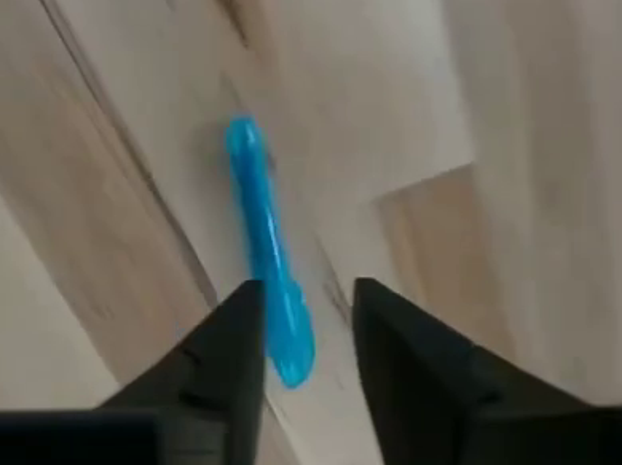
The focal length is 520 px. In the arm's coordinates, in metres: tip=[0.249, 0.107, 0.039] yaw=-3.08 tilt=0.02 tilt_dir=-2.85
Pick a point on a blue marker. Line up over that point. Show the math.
Blue marker: at (268, 249)
Where the gripper would land: (294, 212)
Error right in the picture ≈ -0.008 m
Error up in the picture ≈ -0.010 m
Picture right, in the arm's axes = (cos(yaw), sin(yaw)) = (cos(-3.08), sin(-3.08)) = (-0.998, -0.062)
Picture up, in the arm's axes = (-sin(yaw), cos(yaw)) = (0.062, -0.998)
Move = error right × picture right + error up × picture up = -0.008 × (-0.998, -0.062) + (-0.010) × (0.062, -0.998) = (0.007, 0.010) m
Goal = tip + move = (0.249, 0.107) + (0.007, 0.010) = (0.256, 0.117) m
Distance to move = √(0.007² + 0.010²) = 0.012 m
Lined up already (within 0.02 m)? 0.012 < 0.02, so yes
